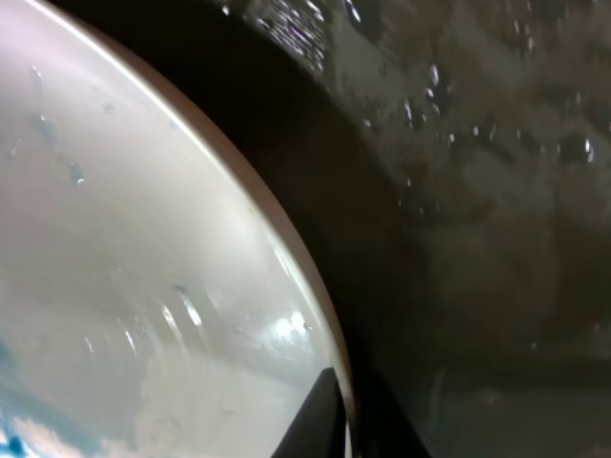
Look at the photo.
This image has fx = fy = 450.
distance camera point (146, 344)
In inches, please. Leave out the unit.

4.4

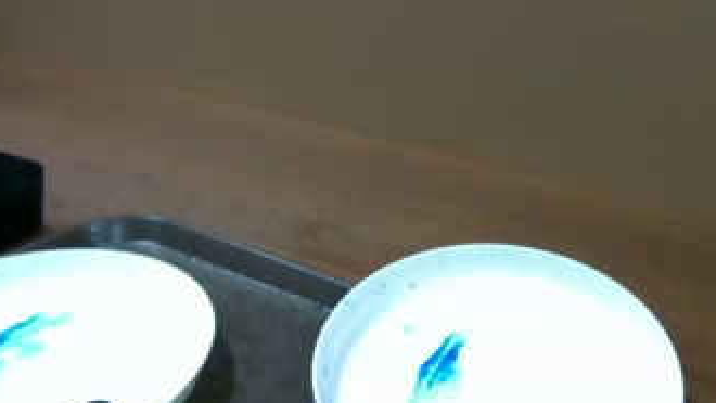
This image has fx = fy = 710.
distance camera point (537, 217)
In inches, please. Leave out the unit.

22.1

